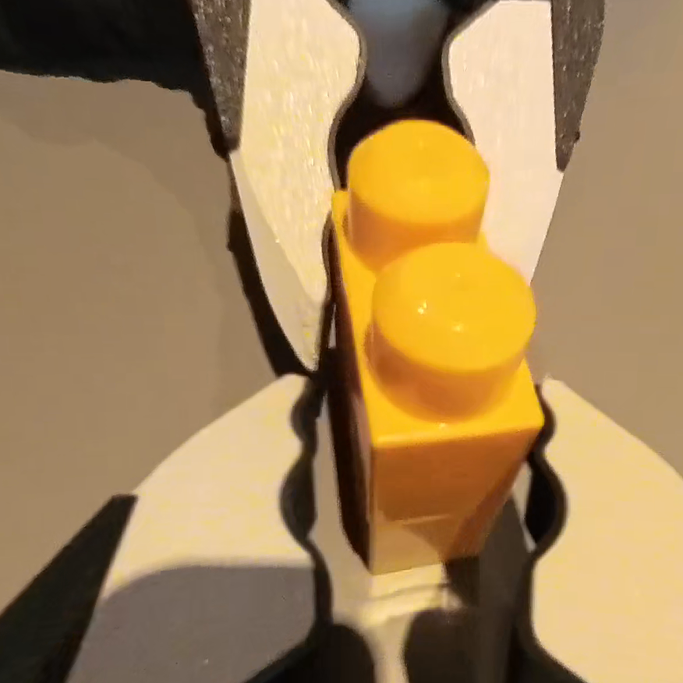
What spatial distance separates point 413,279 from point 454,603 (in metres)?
0.102

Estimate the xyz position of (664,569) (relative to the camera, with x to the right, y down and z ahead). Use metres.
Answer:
(0.041, 0.029, 0.071)

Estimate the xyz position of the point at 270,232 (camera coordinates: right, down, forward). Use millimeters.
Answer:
(-16, -25, 161)

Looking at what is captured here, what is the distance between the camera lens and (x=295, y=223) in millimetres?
161

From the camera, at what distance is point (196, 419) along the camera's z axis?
197mm

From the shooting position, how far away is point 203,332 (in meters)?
0.217

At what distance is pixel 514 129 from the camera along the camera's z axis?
0.162 meters

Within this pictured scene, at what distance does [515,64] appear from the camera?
16.3cm

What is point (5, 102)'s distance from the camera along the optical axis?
0.291m

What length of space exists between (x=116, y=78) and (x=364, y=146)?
217 millimetres

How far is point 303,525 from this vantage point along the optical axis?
4.06 inches

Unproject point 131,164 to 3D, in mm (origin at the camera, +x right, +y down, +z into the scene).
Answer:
(-78, -65, 267)

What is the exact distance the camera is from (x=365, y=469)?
0.131 metres

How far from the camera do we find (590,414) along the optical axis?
4.16 inches
